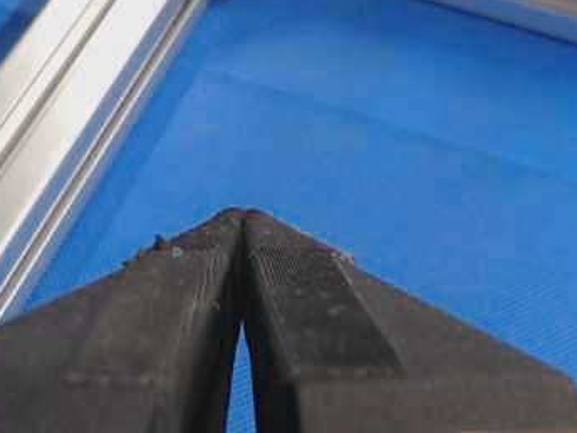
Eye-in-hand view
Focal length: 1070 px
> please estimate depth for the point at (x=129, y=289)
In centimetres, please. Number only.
10.4
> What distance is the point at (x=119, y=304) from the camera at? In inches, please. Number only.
3.8
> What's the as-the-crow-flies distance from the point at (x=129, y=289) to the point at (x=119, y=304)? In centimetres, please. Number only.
0.6
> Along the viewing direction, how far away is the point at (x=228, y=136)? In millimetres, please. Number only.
297
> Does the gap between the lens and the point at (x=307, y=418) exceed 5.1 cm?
yes
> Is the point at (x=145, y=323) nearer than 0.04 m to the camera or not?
no
